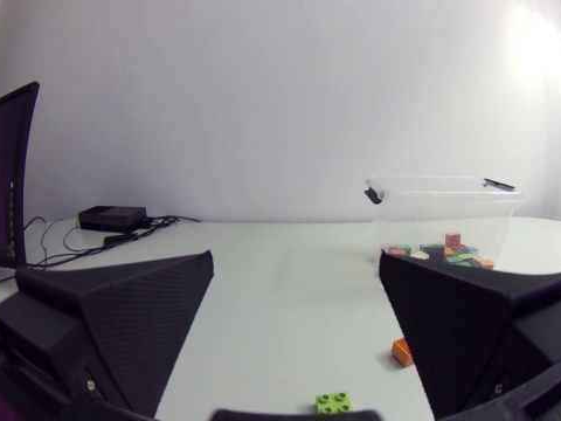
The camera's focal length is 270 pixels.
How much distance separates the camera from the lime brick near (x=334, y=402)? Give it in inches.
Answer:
7.9 inches
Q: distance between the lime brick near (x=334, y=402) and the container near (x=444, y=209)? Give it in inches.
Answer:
12.3 inches
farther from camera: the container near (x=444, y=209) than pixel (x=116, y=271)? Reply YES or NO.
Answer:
YES
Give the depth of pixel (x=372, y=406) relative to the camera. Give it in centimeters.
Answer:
20.5 centimeters
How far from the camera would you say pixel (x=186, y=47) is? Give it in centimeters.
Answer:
69.9 centimeters
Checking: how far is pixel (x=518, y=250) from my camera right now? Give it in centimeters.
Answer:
46.6 centimeters
